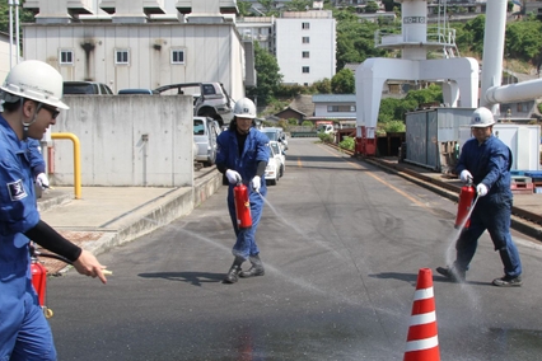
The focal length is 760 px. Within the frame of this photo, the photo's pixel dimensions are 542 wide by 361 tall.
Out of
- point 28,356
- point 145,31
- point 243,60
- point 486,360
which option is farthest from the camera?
point 243,60

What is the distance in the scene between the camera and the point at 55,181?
58.3 ft

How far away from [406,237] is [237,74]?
34.1m

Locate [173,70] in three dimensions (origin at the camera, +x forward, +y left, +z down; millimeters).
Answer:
(42824, 5492, -6205)

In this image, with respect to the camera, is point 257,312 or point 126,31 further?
point 126,31

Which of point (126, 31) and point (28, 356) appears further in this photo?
point (126, 31)

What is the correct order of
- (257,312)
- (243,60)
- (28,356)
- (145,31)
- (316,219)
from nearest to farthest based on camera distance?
(28,356) → (257,312) → (316,219) → (145,31) → (243,60)

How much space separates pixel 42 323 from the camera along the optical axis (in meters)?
3.85

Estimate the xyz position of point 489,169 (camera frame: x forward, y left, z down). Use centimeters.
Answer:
(886, -254, -13)

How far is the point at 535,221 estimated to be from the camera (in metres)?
15.3

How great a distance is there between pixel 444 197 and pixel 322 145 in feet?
164

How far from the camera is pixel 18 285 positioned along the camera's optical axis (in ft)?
12.1

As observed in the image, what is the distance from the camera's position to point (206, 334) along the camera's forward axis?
259 inches

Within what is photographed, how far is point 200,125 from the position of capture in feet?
80.8

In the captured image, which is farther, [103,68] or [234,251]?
[103,68]

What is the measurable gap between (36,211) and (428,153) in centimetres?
2785

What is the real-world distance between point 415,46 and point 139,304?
39251 millimetres

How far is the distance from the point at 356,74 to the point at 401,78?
3167 millimetres

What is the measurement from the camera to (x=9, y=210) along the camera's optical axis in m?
3.56

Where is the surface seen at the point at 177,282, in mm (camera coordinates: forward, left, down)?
(8763, 1083, 1186)

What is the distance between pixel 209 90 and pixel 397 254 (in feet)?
64.6

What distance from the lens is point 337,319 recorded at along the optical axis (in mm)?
7224

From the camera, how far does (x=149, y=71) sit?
42942 millimetres
